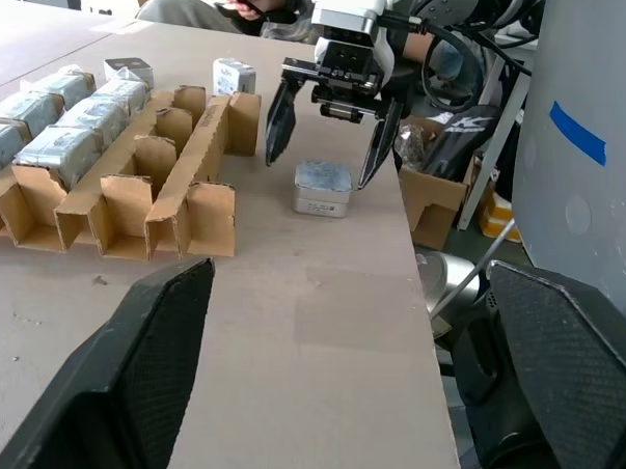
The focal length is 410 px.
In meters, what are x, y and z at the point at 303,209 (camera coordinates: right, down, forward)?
(-0.006, -0.018, 0.291)

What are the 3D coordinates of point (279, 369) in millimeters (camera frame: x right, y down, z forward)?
(-15, 63, 192)

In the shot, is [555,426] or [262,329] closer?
[555,426]

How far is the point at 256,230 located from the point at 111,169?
0.096m

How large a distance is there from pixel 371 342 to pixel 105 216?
0.162m

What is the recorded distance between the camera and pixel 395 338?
8.48 inches

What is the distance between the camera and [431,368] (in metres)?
0.204

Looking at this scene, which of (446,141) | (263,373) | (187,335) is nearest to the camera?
(187,335)

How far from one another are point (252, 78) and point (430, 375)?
34.2 centimetres

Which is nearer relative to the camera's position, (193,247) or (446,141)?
(193,247)

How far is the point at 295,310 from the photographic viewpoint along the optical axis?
221 millimetres

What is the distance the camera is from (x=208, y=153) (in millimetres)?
283

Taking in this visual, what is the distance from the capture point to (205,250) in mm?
248

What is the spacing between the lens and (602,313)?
6.9 cm

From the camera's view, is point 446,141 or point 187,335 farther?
point 446,141

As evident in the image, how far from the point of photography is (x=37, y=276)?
8.53 inches

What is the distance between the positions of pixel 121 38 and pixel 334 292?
549mm

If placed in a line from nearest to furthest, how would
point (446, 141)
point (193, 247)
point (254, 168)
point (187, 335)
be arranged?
point (187, 335), point (193, 247), point (254, 168), point (446, 141)

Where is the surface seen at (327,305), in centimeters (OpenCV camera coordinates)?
(0.9, 3.9, 22.7)

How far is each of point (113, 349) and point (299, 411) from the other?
0.132 meters

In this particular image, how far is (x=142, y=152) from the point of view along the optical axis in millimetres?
267

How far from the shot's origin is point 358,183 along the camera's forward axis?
0.332m

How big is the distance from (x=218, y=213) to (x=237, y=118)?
13.6 cm
